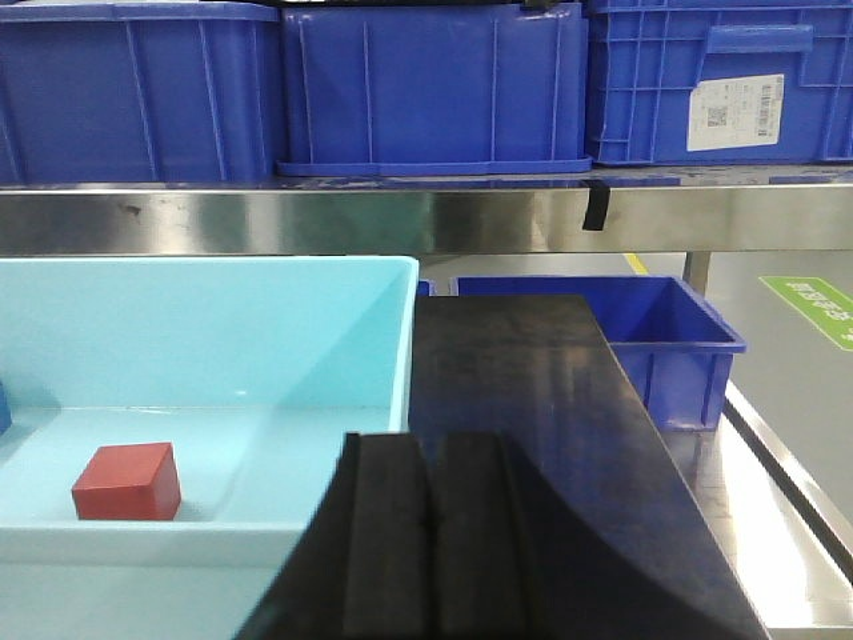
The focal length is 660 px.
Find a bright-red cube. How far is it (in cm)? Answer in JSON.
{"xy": [127, 480], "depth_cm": 30.4}
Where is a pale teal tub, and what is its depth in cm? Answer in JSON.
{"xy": [267, 334], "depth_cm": 41.7}
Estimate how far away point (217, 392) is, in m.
0.43
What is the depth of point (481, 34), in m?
0.72
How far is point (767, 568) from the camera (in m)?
0.89
